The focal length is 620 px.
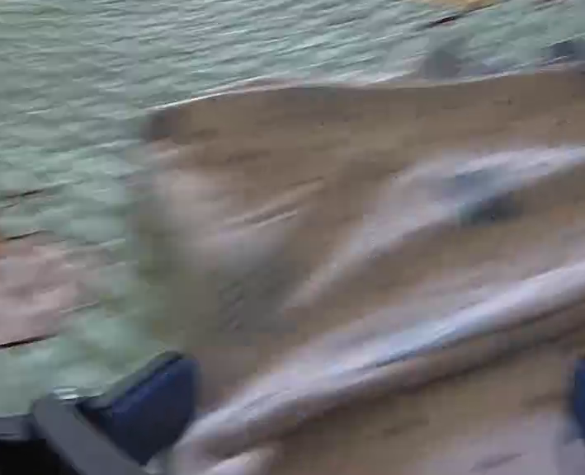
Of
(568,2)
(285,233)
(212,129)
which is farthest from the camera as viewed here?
(568,2)

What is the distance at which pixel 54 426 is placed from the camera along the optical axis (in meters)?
0.09

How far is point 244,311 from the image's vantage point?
0.557 feet

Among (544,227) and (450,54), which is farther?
(450,54)

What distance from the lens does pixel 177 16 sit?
13.57 inches

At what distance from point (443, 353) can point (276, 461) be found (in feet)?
0.17

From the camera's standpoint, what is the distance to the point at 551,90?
24.0 centimetres

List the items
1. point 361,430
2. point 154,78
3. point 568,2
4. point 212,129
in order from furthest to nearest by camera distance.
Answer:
point 568,2, point 154,78, point 212,129, point 361,430

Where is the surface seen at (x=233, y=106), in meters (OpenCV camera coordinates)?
(-0.023, -0.050, 0.232)

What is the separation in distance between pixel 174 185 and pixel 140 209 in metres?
0.01

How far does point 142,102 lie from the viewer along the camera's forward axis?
0.27 meters

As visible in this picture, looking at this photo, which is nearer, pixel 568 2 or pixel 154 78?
pixel 154 78

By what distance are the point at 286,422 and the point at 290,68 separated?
0.19m

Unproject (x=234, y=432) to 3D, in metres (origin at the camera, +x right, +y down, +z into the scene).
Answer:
(-0.014, 0.044, 0.136)

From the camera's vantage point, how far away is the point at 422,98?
9.45 inches

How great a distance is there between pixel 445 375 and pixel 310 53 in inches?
7.62

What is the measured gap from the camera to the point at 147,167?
0.22 metres

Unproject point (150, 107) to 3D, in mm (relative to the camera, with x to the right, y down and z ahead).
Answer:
(-65, -57, 268)

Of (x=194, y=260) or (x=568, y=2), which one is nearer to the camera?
(x=194, y=260)

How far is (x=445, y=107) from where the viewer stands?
0.787 feet

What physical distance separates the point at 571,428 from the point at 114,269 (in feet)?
0.47

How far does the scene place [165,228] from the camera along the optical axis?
19.8 cm
